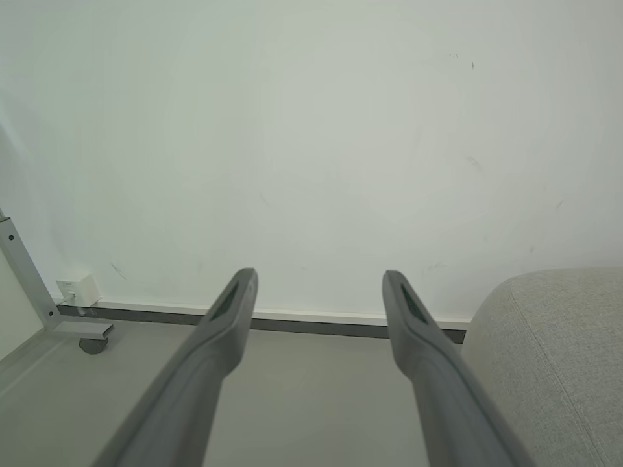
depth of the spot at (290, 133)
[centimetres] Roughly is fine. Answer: Around 64 cm.
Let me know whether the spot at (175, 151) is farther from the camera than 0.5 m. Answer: Yes.
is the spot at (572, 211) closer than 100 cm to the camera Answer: Yes.
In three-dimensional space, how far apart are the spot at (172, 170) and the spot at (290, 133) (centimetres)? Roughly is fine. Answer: Around 29 cm.
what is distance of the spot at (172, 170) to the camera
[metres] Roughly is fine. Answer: Around 0.73 m.
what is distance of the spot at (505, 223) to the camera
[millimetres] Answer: Around 606 mm.
